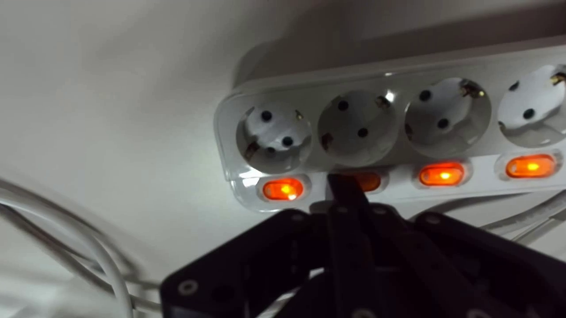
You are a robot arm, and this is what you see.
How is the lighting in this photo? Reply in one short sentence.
The scene is rather dim, with shadows around the strip and bright glowing spots on the switches.
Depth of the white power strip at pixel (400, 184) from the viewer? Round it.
About 17 centimetres.
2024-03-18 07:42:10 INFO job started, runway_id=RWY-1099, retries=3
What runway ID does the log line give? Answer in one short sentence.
The runway ID in the log line is RWY-1099.
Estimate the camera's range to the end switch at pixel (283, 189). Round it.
About 18 centimetres.
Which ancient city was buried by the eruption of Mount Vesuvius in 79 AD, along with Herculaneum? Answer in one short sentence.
The city of Pompeii was buried by that eruption.
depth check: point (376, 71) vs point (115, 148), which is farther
Point (115, 148).
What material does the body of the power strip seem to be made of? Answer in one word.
Plastic
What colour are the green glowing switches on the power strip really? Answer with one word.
Orange
